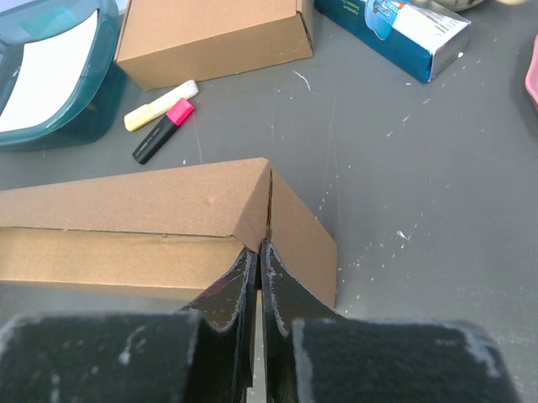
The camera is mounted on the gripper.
If the robot grabbed at the view's centre and missed the blue carton at (x=419, y=35), which way should the next attempt move, left or right?
1) left
2) right
2
If the box at (x=178, y=41) were slid sideways to the farther side edge of the photo, which edge would it reach, right or left?
1) right
2) left
1
From which side should air be blown at the box at (x=178, y=41) to move it away from the photo's middle, right or left?
1) right
2) left
1
Does moving the yellow highlighter at (x=143, y=115) to the image centre require decreasing its x-coordinate?
1) yes
2) no
2
